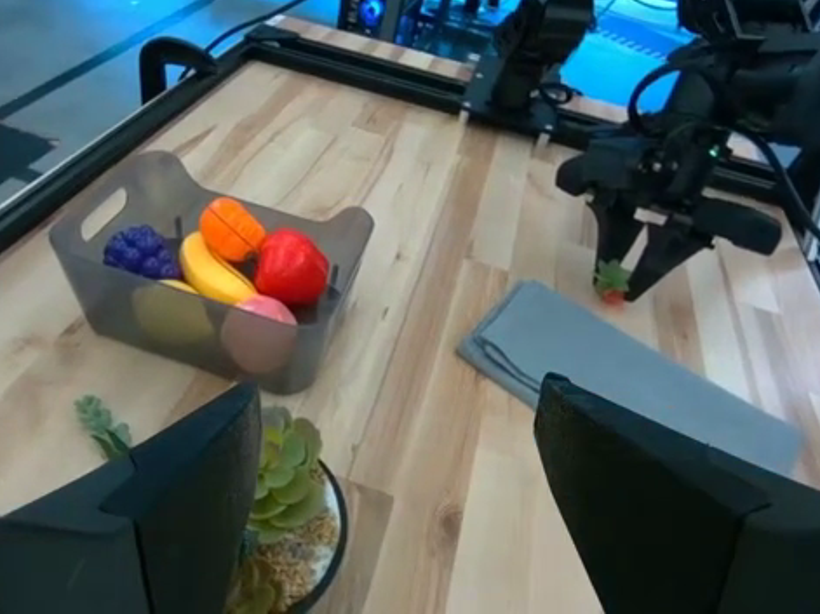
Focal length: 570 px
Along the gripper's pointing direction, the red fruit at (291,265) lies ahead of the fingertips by 315 millimeters.
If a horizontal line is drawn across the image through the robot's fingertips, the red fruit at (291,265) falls above it.
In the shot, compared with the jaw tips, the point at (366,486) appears lower.
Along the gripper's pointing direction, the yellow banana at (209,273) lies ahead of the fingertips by 310 millimeters.
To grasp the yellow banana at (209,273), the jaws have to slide left.
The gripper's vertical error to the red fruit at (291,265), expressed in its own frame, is 61 millimeters down.
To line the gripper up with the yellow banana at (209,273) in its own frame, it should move 112 millimeters to the left and 66 millimeters down.
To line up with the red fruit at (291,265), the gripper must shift left.
